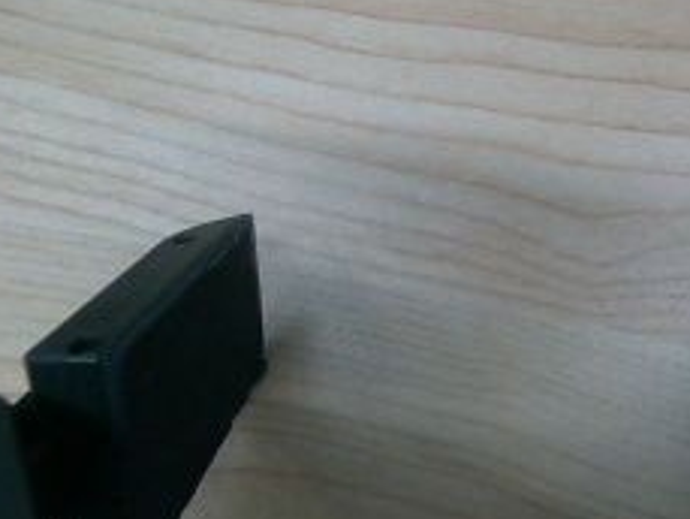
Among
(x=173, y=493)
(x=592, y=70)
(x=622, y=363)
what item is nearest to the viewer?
(x=173, y=493)

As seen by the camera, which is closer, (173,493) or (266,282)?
(173,493)

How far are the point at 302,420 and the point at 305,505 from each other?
12 mm

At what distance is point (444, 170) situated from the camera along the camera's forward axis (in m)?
0.115

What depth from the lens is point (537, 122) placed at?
0.116 m

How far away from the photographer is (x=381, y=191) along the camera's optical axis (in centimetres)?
11.5

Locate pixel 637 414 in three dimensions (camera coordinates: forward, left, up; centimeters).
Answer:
(9.2, -4.3, -2.3)

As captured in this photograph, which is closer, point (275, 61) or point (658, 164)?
point (658, 164)

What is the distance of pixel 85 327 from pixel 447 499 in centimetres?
5.4

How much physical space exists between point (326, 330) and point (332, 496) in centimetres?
2.5

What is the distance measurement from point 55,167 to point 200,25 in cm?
4.0

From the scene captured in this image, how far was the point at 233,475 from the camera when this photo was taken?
9.9cm

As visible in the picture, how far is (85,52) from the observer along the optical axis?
0.139m

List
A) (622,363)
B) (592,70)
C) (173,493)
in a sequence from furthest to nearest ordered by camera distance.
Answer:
1. (592,70)
2. (622,363)
3. (173,493)

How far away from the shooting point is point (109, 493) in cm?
6.7

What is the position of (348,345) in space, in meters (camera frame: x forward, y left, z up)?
(0.104, -0.001, -0.013)

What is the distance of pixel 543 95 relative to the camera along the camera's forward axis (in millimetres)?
118

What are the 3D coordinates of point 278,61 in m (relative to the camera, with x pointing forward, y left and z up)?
(0.131, 0.013, 0.039)

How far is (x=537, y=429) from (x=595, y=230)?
3.5 cm

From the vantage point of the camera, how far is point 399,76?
0.125 meters

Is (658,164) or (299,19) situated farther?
(299,19)

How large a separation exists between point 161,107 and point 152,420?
0.078m

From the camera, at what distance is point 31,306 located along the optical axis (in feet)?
0.382
